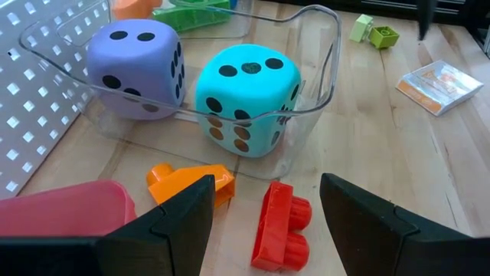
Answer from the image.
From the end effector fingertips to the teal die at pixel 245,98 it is 10.5 centimeters.
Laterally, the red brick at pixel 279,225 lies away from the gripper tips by 1.4 centimeters right.
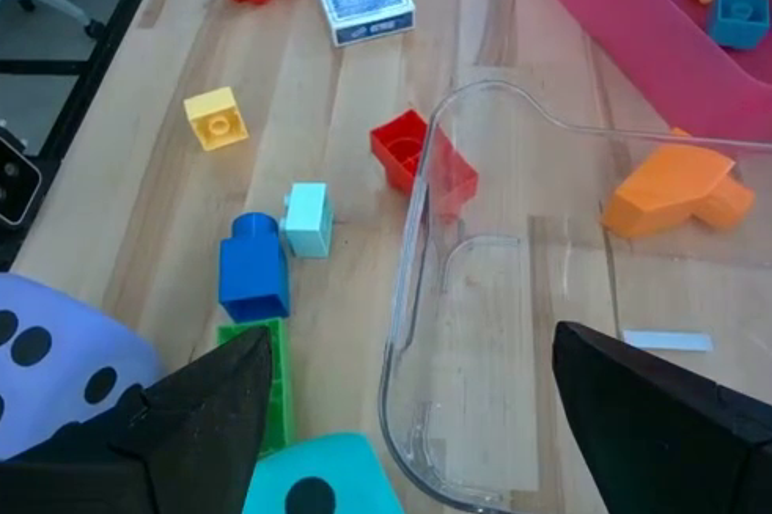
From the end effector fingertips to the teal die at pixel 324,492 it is 8.9 centimeters.
